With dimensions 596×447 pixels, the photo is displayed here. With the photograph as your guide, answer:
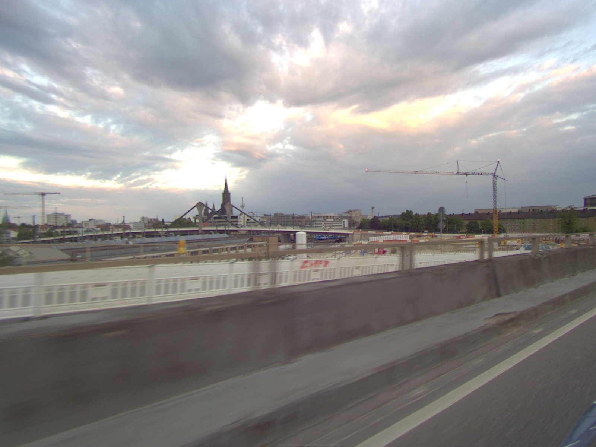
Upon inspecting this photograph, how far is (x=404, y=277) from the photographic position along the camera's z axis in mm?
15929

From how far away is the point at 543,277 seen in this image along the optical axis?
7582mm

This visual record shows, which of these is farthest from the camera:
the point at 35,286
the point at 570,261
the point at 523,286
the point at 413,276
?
the point at 413,276

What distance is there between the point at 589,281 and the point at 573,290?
129cm

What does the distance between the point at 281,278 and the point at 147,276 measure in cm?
406

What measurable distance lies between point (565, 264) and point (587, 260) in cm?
178

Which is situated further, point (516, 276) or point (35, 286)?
point (35, 286)

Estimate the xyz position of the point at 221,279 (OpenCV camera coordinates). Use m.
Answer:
(-2.10, 1.48, 10.22)

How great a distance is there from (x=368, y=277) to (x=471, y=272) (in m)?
8.57

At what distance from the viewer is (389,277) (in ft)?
50.1

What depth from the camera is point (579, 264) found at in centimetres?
912

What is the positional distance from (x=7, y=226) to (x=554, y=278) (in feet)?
185

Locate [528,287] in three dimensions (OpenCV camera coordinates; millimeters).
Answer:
(4438, 1179, 7007)

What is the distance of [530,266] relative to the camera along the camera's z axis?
726 cm

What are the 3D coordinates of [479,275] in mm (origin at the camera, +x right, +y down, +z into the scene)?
(2959, 814, 5934)

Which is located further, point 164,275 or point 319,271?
point 319,271

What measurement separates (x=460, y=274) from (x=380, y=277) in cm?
940

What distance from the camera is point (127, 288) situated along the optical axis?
8436 mm

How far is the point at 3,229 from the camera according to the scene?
46.2 m

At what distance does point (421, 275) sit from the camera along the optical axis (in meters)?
17.2

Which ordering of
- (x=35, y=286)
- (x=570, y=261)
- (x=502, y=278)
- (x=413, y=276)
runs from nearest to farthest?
(x=502, y=278) < (x=35, y=286) < (x=570, y=261) < (x=413, y=276)

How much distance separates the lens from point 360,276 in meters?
14.0
